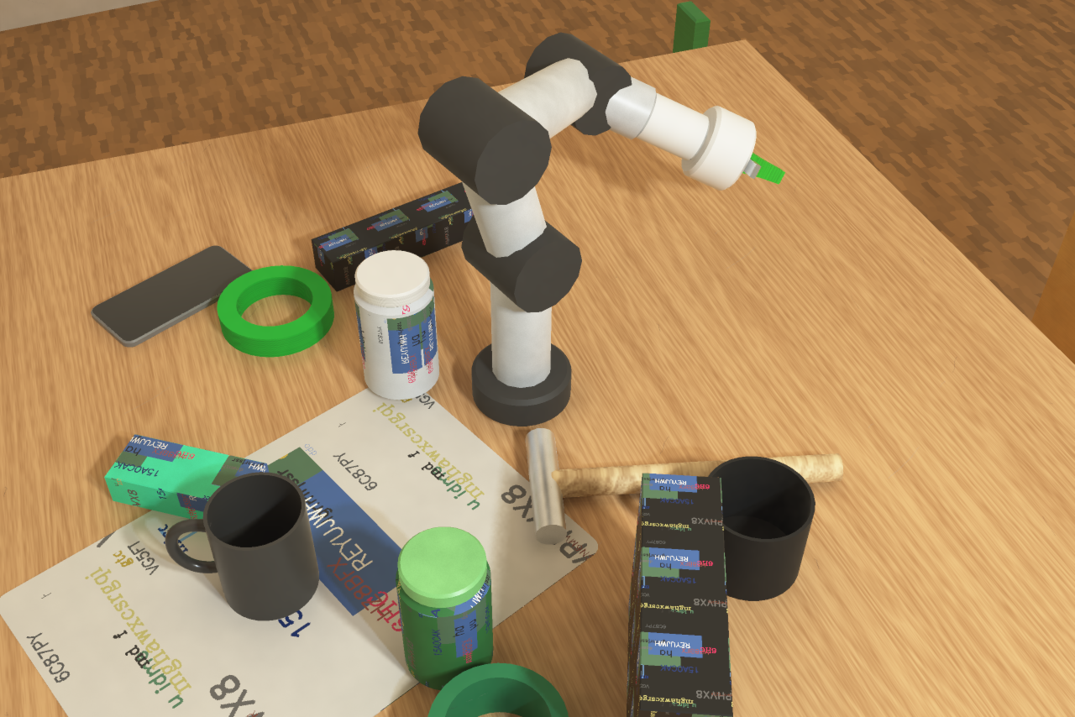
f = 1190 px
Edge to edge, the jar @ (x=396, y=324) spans 7.0 centimeters.
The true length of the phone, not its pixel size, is 15.5 centimeters.
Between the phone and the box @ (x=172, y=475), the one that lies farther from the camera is the phone.
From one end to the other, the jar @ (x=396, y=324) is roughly 14.1 centimeters.
